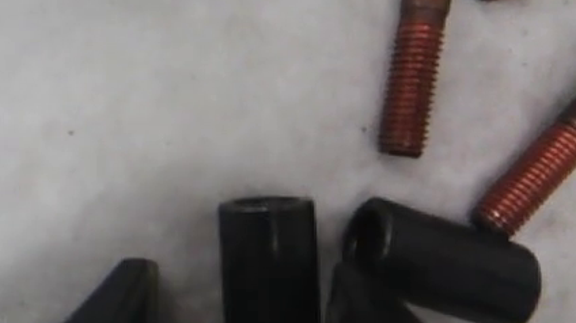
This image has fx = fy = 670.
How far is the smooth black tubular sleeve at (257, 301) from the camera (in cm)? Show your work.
Real span ≈ 1.7 cm
Endpoints: (223, 303), (320, 298)
Span in pixels = √((320 - 223)² + (303 - 298)²) = 97 px
Distance from the camera = focal length × real span / span in pixels = 670 × 1.7 / 97 = 11.7 cm
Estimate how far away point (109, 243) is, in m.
0.123
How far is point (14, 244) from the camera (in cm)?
11.9
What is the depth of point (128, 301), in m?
0.098
